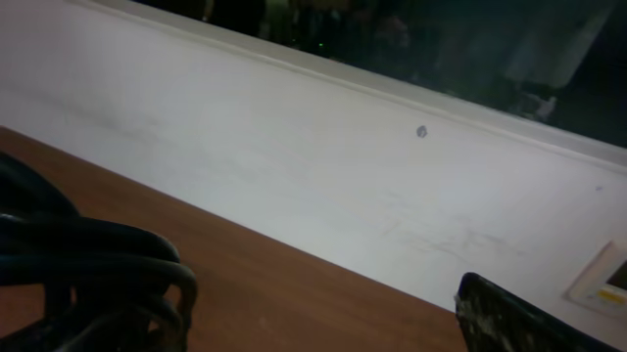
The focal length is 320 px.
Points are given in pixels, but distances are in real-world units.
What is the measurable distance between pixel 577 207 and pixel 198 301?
0.63 metres

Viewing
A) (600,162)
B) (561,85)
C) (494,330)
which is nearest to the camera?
(494,330)

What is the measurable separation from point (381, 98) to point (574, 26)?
1.004 feet

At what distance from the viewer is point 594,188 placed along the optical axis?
485mm

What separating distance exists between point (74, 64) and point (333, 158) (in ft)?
1.97

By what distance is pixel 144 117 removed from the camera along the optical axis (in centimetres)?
68.5

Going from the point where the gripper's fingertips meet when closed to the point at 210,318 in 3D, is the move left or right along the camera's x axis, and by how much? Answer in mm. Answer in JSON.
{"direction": "left", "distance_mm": 162}

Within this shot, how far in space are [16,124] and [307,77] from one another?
802 mm

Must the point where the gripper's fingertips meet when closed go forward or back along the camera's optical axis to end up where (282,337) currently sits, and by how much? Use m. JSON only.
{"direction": "forward", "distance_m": 0.415}

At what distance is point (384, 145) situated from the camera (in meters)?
0.55

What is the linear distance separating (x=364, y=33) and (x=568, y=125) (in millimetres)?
372

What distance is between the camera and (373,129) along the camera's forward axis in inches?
21.65

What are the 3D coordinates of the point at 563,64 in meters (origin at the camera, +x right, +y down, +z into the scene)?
(0.400, -0.175, 0.498)

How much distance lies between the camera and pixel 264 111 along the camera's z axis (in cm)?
59.8

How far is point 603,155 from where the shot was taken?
0.48 metres

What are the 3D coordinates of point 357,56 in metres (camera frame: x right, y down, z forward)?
(0.084, -0.217, 0.583)

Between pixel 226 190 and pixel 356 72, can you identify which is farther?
pixel 226 190

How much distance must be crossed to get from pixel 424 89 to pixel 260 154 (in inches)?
12.87

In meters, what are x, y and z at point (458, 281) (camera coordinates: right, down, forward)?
(0.287, 0.207, 0.614)

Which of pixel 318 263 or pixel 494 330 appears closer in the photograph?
pixel 494 330

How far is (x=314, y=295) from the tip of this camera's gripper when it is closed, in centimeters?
54.2

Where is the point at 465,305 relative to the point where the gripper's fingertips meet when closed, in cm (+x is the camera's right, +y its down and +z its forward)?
(4.5, 0.3, -0.4)

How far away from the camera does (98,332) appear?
67mm

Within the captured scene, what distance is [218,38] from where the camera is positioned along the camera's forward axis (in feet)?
1.88

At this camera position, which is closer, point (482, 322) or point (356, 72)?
point (482, 322)

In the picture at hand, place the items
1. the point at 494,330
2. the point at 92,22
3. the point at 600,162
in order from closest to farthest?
1. the point at 494,330
2. the point at 600,162
3. the point at 92,22

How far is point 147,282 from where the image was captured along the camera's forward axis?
0.09 meters
